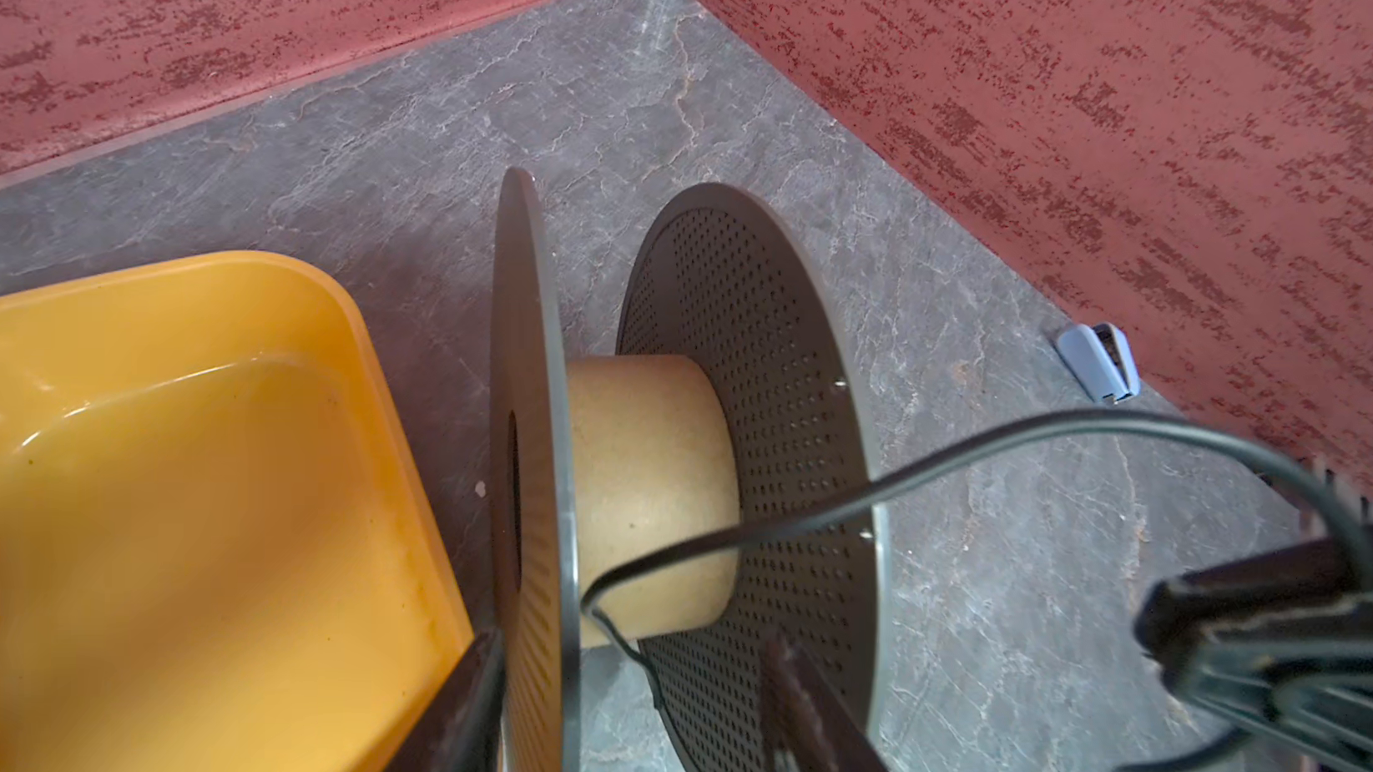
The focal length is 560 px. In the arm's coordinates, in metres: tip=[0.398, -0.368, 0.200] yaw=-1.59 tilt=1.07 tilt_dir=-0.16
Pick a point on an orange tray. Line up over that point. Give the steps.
Orange tray: at (97, 491)
Spot straight below the gripper: (521, 711)
Gap right in the image ≈ -0.187 m
Gap up in the image ≈ 0.074 m
Image right, in the arm's axes = (cos(yaw), sin(yaw)) = (cos(-1.59), sin(-1.59)) = (-0.019, -1.000)
Image up, in the arm's axes = (-sin(yaw), cos(yaw)) = (1.000, -0.019)
Move = gap right × image right + gap up × image up = -0.187 × (-0.019, -1.000) + 0.074 × (1.000, -0.019) = (0.078, 0.186) m
New position = tip + move = (0.398, -0.368) + (0.078, 0.186) = (0.476, -0.182) m
Length of the move = √(0.078² + 0.186²) = 0.202 m
Lined up before the move (within 0.02 m)? 0.202 ≥ 0.02, so no
